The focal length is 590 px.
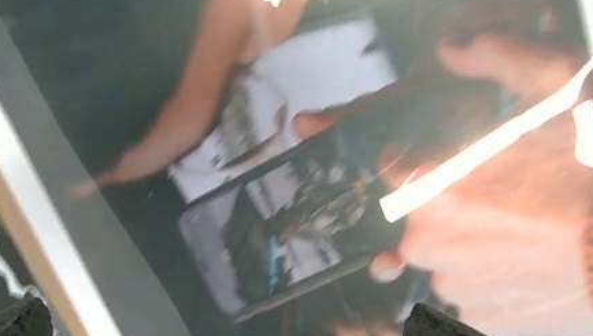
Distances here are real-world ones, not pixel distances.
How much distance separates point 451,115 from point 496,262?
0.079 m

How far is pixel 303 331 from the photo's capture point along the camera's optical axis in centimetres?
31.5

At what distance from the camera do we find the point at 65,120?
288 mm

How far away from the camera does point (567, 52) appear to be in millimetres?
285

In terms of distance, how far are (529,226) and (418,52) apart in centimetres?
10.2

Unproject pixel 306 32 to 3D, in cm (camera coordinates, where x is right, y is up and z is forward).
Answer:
(0.3, 6.1, 28.2)

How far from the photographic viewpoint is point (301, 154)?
0.294 meters

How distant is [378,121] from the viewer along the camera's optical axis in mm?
291

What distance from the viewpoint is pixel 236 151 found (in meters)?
0.293

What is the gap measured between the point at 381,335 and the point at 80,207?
6.82 inches

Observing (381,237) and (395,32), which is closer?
(395,32)

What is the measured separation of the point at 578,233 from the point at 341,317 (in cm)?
12.4

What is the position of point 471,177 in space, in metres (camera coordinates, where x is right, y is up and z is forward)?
(0.084, -0.006, 0.297)

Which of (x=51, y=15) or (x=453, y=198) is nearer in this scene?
(x=51, y=15)

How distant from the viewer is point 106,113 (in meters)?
0.287

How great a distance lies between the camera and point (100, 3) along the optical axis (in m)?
0.277

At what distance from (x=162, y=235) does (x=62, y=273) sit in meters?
0.061

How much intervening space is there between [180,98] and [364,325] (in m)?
0.152

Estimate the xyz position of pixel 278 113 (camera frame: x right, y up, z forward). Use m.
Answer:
(-0.009, 0.025, 0.289)

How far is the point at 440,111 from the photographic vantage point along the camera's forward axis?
0.954ft

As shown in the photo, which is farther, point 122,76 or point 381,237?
point 381,237
